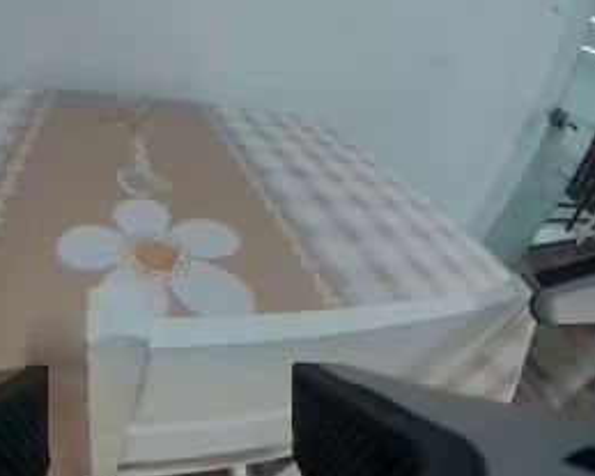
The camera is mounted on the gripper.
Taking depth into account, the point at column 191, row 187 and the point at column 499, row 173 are 1677mm apart.
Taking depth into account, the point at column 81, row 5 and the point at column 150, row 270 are 597mm apart.
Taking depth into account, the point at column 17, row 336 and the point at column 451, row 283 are 460mm apart.
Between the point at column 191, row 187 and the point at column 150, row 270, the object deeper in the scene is the point at column 191, row 187.
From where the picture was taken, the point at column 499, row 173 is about 1650mm away.
